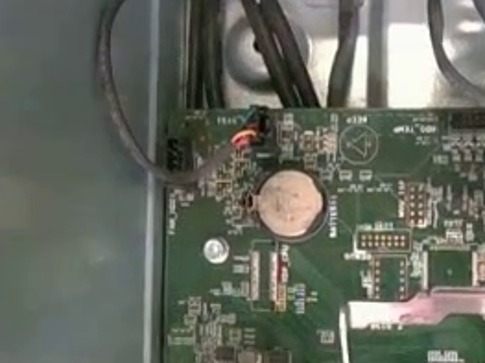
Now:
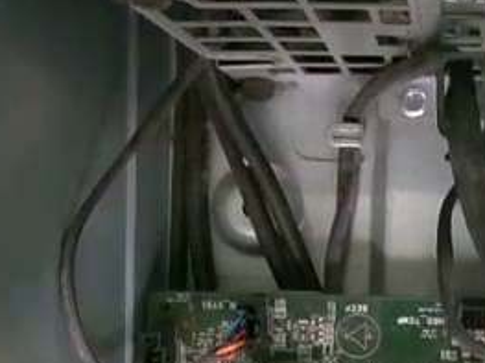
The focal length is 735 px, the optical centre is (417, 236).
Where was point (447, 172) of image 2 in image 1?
hidden
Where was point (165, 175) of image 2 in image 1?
[183, 17]
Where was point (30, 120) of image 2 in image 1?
out of view
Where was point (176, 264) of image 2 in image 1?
[192, 95]
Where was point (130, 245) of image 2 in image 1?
[153, 61]
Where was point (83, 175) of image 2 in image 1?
out of view
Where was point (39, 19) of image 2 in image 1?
out of view
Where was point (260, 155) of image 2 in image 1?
out of view
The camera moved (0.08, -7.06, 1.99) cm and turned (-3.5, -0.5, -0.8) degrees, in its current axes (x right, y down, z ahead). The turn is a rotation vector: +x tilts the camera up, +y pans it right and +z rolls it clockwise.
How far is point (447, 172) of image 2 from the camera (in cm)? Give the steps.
Match in image 1: hidden, so can't triangulate
Depth by eye ≈ 21.7 cm
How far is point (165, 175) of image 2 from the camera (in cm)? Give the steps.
Match in image 1: (183, 17)
Lens distortion: small
Corrected for the turn = (183, 17) rotated by (3.5, 0.5, 0.8) degrees = (189, -35)
Disparity in y = -35 − 175 = -210 px
Pixels from centre = -35 − 236 = -271 px
Depth = (focal length × move down − pixels from centre × move ahead) ÷ disparity = (735 × (-7.06) − (-271) × 1.99) ÷ (-210) = (-5189.1 − (-539.29)) ÷ (-210) = -4649.81 ÷ (-210) = 22.1 cm
